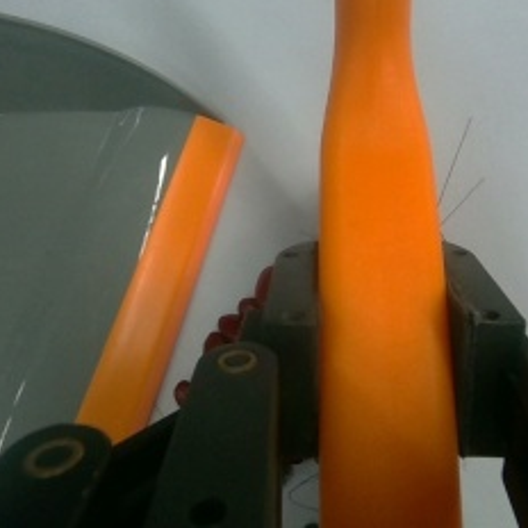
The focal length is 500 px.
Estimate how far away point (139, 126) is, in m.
0.168
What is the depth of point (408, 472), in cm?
7.4
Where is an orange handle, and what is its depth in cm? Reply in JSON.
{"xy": [390, 444], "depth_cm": 7.6}
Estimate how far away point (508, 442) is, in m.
0.077
